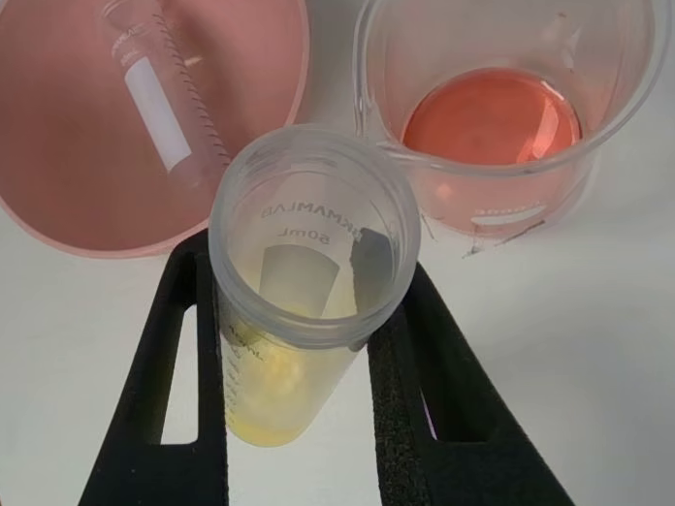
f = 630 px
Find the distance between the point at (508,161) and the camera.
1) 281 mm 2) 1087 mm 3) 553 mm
1
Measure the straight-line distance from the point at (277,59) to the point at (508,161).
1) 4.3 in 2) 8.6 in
1
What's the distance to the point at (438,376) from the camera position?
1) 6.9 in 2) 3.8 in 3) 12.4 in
2
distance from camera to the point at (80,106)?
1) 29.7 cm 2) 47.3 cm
1
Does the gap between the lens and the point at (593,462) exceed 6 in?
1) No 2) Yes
2
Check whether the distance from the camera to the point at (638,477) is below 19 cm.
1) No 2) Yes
1
